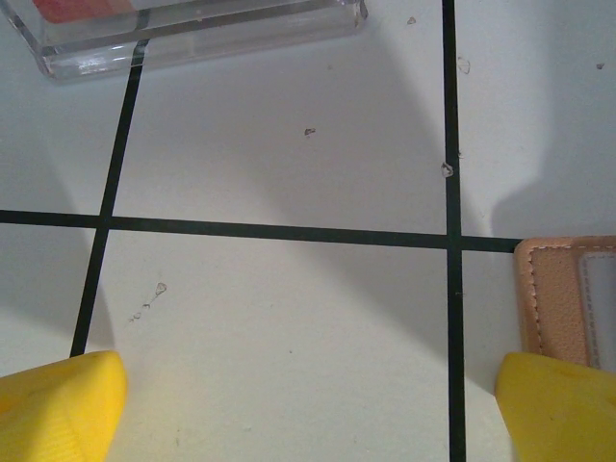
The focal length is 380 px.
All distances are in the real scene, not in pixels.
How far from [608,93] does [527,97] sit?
0.02 metres

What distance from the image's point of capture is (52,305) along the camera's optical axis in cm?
10.6

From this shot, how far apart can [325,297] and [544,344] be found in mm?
55

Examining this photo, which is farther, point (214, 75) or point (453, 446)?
point (214, 75)

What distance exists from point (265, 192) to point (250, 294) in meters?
0.03

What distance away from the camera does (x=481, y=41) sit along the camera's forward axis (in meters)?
0.12

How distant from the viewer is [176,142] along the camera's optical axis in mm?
115

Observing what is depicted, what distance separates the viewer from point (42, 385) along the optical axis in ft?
0.24

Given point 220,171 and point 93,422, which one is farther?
point 220,171

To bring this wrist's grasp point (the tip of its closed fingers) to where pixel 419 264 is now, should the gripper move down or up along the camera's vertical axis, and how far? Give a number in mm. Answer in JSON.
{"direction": "up", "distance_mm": 26}

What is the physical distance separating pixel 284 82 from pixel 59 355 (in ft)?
0.33

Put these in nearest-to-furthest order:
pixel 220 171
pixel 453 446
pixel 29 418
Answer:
pixel 29 418 → pixel 453 446 → pixel 220 171

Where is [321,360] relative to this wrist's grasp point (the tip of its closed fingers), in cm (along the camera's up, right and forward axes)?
(0.1, 0.3, 0.4)

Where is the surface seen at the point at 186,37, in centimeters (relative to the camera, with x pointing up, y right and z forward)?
(6.5, -4.0, 12.4)

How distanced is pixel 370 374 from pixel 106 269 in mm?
78

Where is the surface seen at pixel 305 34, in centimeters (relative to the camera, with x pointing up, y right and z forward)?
(6.4, 0.0, 12.2)

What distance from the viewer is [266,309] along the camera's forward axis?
0.10 m

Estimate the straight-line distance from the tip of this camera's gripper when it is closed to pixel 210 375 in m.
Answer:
0.03

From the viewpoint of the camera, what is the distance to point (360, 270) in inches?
4.04

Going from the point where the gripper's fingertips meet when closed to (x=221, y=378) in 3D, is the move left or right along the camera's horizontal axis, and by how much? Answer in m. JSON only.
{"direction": "left", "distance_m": 0.023}

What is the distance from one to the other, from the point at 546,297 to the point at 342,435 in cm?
6.2

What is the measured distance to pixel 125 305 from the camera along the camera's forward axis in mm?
104

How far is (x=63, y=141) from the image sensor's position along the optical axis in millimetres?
118

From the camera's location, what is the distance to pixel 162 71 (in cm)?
12.2

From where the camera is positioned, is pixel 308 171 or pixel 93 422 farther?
pixel 308 171

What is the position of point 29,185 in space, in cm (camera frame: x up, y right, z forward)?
(1.5, -8.5, 11.5)

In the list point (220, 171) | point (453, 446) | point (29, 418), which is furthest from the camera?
point (220, 171)
